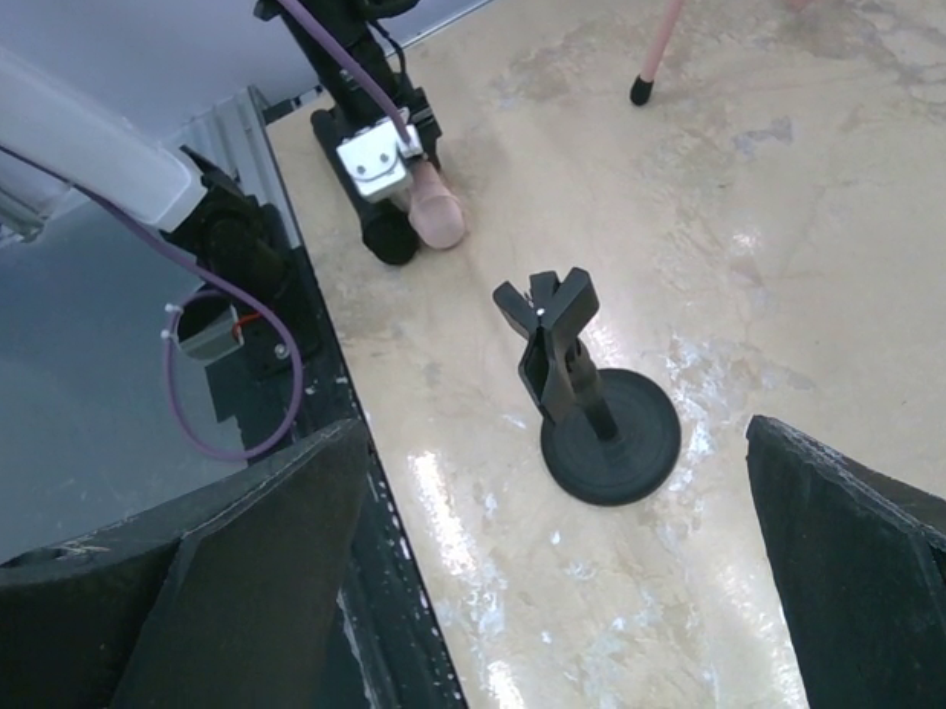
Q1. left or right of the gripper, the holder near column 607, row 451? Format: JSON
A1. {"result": "right"}

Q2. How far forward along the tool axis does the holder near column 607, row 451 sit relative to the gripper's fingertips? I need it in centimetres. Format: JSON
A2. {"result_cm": 21.6}

